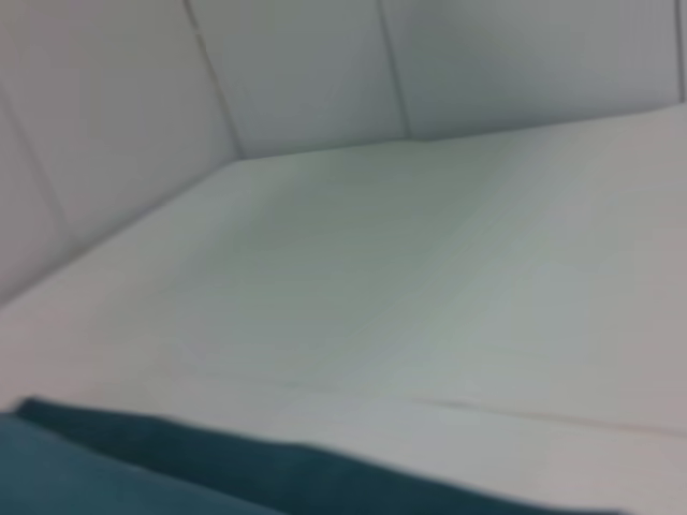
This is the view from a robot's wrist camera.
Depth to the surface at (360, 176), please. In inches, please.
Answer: The distance between the lens and the surface at (360, 176) is 38.3 inches.
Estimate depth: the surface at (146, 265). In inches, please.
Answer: The camera is separated from the surface at (146, 265) by 35.3 inches.
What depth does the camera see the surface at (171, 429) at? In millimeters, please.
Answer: The surface at (171, 429) has a depth from the camera of 519 millimeters.
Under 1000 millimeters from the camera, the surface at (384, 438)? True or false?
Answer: True.
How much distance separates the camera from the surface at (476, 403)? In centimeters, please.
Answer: Measured from the camera, the surface at (476, 403) is 44.3 centimeters away.
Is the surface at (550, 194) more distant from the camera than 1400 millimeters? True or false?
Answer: False.
